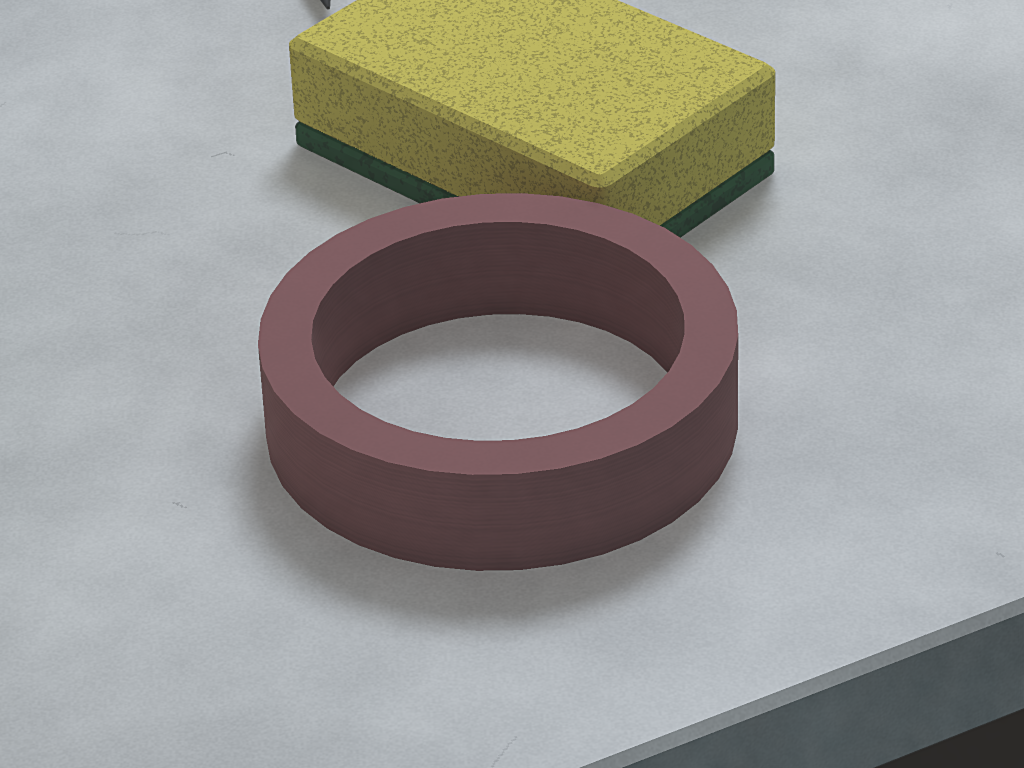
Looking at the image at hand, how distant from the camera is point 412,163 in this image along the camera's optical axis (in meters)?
0.855

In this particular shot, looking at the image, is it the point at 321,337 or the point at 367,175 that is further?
the point at 367,175

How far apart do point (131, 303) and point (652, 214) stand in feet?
0.376

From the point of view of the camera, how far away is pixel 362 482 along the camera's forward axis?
754 millimetres

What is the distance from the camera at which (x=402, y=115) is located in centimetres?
84.9

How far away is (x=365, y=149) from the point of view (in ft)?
2.836

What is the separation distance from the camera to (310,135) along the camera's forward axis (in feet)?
2.875

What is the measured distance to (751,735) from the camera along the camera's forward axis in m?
0.726

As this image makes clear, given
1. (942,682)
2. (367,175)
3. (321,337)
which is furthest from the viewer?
(367,175)

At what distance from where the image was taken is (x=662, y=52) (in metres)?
0.855

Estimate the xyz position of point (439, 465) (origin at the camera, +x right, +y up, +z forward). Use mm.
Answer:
(-14, -16, 746)

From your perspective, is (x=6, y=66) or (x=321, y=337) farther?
(x=6, y=66)

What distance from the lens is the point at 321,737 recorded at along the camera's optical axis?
0.719 metres

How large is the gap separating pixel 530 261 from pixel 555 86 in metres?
0.048

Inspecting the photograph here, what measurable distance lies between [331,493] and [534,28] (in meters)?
0.150

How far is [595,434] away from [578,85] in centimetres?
12.0

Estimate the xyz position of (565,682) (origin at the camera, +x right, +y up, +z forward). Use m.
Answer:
(0.010, -0.057, 0.730)

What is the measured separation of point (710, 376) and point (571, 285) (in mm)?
62

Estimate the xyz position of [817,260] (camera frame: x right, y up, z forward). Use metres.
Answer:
(0.067, 0.027, 0.839)

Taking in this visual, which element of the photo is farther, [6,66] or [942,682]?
[6,66]

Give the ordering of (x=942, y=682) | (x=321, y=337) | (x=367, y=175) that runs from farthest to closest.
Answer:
1. (x=367, y=175)
2. (x=321, y=337)
3. (x=942, y=682)

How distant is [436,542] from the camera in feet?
2.477

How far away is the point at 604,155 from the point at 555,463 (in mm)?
101
